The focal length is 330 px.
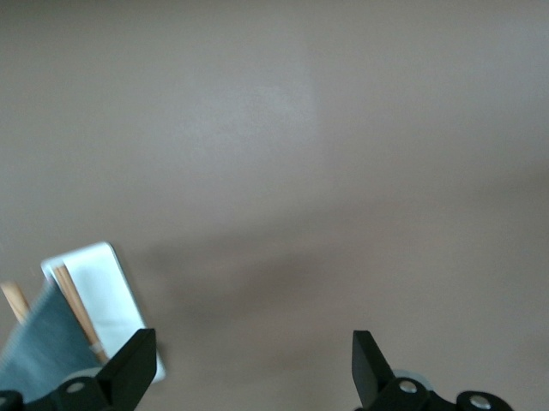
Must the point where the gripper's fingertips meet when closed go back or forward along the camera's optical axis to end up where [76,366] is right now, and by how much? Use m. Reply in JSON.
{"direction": "forward", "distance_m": 0.234}

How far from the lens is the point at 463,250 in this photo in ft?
1.886

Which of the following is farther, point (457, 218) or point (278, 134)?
point (457, 218)

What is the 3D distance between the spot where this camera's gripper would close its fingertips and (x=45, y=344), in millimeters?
342

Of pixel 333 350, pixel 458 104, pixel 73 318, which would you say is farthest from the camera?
pixel 333 350

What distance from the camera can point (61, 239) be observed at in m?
0.502

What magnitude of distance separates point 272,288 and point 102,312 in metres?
0.270

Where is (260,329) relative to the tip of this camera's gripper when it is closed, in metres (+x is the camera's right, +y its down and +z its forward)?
(-0.018, 0.141, 0.396)

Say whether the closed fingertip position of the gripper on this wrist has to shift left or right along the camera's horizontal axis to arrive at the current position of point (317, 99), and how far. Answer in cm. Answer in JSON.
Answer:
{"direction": "right", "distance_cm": 7.3}

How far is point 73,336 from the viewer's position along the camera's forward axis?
15.97 inches

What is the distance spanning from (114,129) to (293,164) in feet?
0.891

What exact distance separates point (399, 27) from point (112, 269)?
1.888 feet

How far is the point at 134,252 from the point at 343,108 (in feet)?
1.298

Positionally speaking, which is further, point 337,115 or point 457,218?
point 457,218

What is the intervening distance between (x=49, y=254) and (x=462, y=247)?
675mm

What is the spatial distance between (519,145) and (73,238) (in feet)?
2.417

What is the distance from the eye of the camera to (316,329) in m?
0.571

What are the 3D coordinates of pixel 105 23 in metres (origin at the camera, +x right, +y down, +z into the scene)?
(-0.241, -0.261, 0.462)

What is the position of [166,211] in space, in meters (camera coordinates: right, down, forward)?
(-0.170, 0.003, 0.512)

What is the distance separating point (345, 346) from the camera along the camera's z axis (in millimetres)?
582

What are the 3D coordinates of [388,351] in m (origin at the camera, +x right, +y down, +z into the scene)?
(0.199, 0.255, 0.592)

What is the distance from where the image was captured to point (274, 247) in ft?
1.770

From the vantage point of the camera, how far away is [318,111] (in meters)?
0.512

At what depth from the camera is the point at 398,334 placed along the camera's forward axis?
1.932 ft

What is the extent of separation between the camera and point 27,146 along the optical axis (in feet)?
1.565

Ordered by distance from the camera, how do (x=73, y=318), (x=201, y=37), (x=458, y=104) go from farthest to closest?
(x=458, y=104) → (x=201, y=37) → (x=73, y=318)
